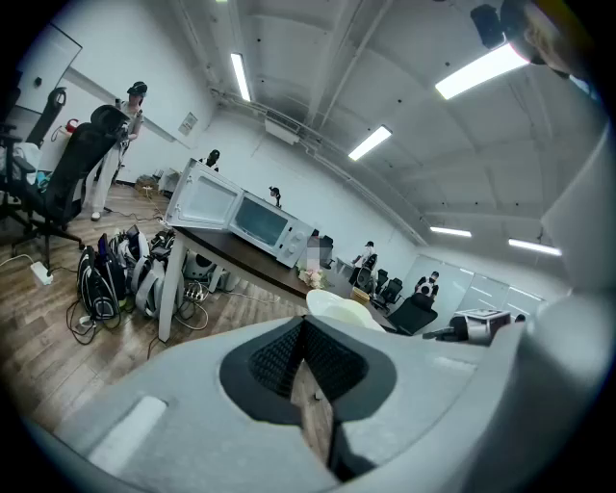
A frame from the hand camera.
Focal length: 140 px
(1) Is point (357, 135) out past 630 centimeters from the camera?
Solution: No.
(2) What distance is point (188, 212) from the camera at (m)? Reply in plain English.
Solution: Measured from the camera, point (188, 212) is 0.465 meters away.
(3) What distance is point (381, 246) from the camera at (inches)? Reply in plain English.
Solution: In camera coordinates, point (381, 246) has a depth of 174.5 inches.
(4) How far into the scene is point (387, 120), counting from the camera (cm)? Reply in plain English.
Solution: Along the camera's viewing axis, point (387, 120) is 217.5 centimeters out.
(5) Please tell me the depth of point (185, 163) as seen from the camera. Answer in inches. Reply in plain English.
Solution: The range from the camera to point (185, 163) is 125.8 inches.
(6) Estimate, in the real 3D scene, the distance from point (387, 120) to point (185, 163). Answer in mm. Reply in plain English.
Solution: Point (387, 120) and point (185, 163) sit about 5293 millimeters from each other.
